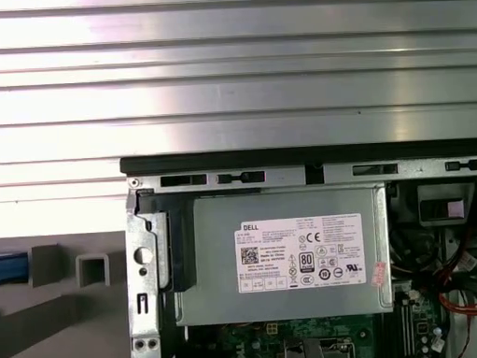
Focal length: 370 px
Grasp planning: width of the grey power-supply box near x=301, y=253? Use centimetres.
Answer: about 7.7 centimetres
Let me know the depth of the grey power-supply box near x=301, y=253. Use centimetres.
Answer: about 22.2 centimetres
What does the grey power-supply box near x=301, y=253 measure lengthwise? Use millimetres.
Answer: about 116 millimetres
